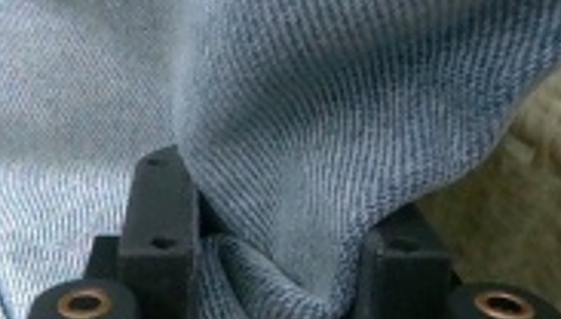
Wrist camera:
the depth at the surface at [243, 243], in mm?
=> around 95 mm
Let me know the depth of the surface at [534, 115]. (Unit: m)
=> around 0.311 m
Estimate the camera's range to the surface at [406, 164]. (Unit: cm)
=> around 8.3 cm
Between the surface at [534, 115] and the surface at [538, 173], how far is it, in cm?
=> around 2.9 cm
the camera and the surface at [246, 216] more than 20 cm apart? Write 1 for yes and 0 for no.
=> 0
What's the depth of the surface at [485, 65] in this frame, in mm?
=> around 77 mm
